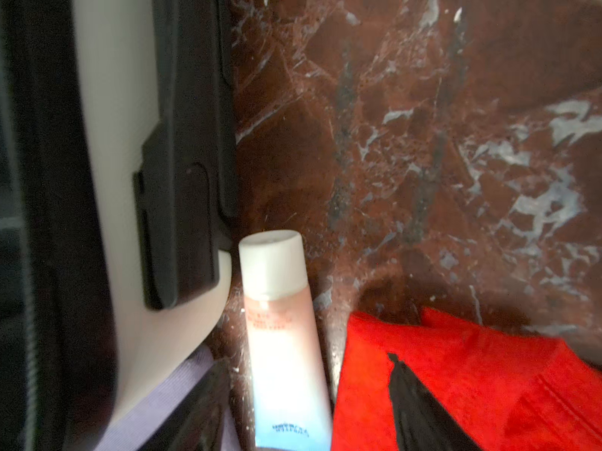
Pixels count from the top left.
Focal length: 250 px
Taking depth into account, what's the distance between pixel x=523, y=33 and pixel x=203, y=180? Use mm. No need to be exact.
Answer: It's about 152 mm.
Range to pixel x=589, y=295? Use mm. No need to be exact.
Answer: 113 mm, roughly.
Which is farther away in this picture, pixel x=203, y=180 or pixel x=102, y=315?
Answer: Pixel x=203, y=180 is farther.
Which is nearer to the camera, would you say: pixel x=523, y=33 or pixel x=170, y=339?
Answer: It's pixel x=170, y=339.
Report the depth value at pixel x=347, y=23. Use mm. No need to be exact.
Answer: Maybe 135 mm.
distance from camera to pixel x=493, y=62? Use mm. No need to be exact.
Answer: Close to 117 mm.
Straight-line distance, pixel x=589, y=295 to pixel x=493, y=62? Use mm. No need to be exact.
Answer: Best guess: 109 mm.
